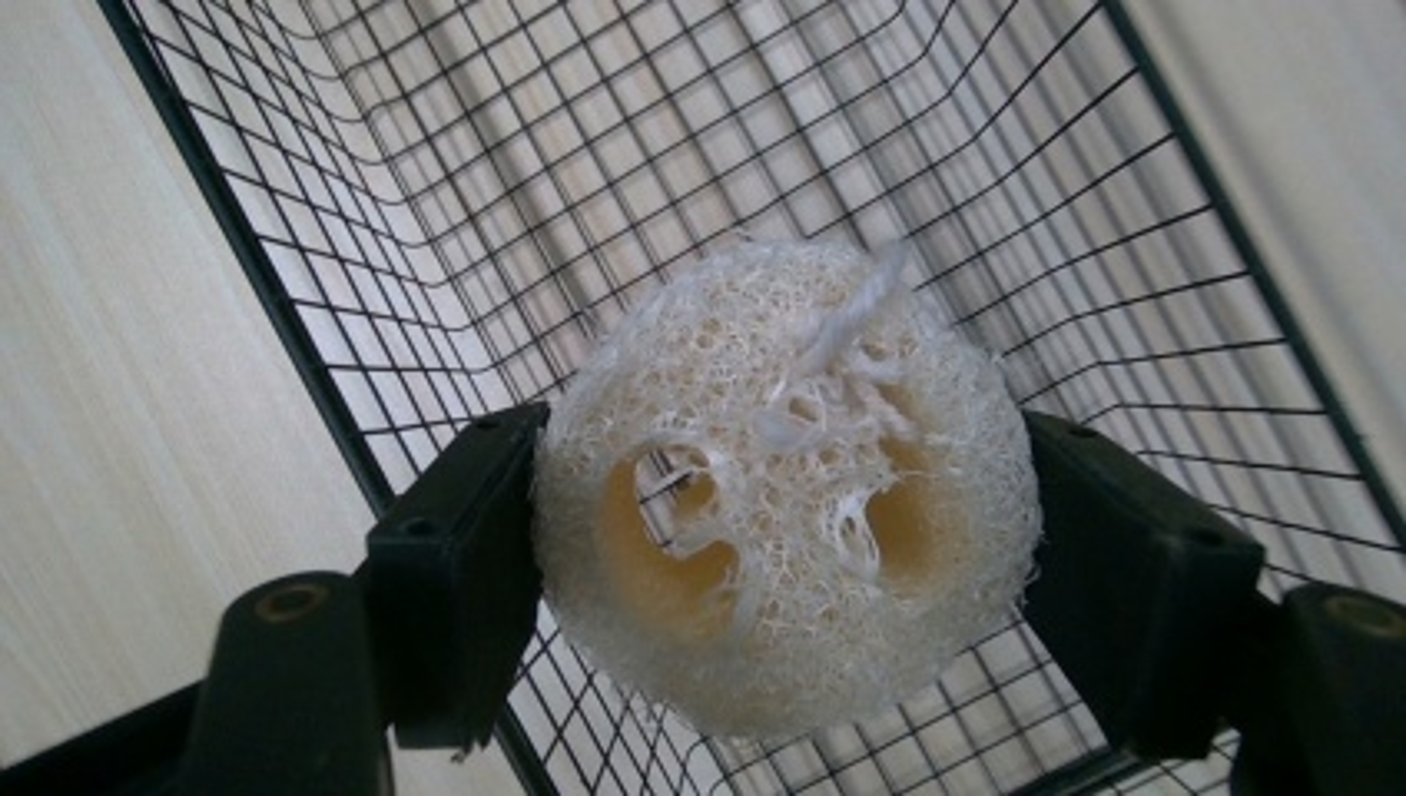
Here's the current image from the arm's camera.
How much is the distance from the loofah at column 787, row 509 to the basket at column 475, row 164? Give it in centimetres. Answer: 16.6
To pick up the loofah at column 787, row 509, how wide is it across? Give it in centimetres. Answer: 5.1
What's the distance from my viewpoint to the basket at column 475, row 164? Give it in centimetres. Answer: 20.1
